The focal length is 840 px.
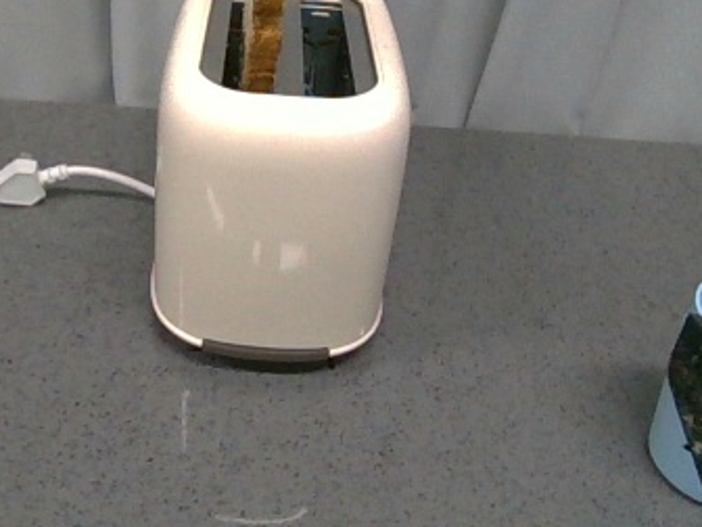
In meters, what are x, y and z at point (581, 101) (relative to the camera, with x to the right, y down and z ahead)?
(0.189, -0.135, 0.711)

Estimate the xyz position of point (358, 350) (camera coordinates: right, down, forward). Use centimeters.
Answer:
(0.3, 5.0, 50.2)

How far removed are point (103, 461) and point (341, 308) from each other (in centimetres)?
14.6

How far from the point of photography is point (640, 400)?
1.655 feet

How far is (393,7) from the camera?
65.3 cm

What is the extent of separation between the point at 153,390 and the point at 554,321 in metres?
0.255

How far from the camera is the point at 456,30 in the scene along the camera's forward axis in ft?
2.229

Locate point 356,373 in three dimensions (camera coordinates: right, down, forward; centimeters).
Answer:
(0.2, 6.2, 48.9)

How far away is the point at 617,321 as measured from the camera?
0.558 m

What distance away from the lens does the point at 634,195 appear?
68.2cm

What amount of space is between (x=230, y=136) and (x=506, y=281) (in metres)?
0.257

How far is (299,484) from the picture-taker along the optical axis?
1.393 feet

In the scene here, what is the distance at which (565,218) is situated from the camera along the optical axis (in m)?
0.646

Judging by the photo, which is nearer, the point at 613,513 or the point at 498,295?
the point at 613,513

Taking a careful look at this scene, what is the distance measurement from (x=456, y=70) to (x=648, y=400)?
0.318 metres

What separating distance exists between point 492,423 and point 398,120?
0.177 metres

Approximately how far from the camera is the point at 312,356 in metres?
0.472

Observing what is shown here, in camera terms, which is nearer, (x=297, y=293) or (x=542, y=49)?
(x=297, y=293)

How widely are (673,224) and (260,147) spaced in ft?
1.280

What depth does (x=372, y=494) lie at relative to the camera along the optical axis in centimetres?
42.6

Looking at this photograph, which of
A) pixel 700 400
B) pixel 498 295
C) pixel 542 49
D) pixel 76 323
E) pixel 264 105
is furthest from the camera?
pixel 542 49

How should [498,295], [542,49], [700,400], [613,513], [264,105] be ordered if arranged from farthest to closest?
[542,49] → [498,295] → [613,513] → [264,105] → [700,400]

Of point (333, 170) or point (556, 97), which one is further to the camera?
point (556, 97)
